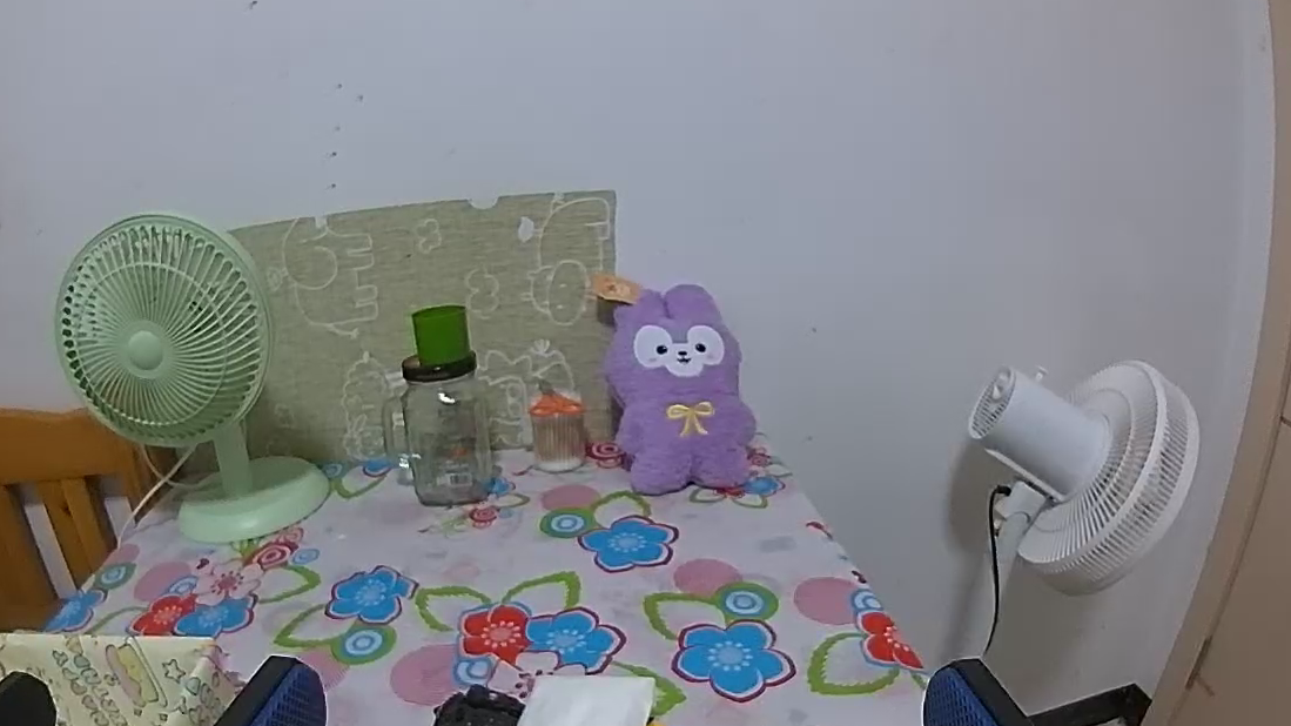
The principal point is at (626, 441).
### Give me the signed offset of the purple plush rabbit from the camera along each of the axes x right, y down, z forward, in millimetres.
(61, -61, 696)

### where is the white floor fan relative to the camera? answer as x, y, z in millimetres, using x right, y down, z forward.
(528, 21, 688)

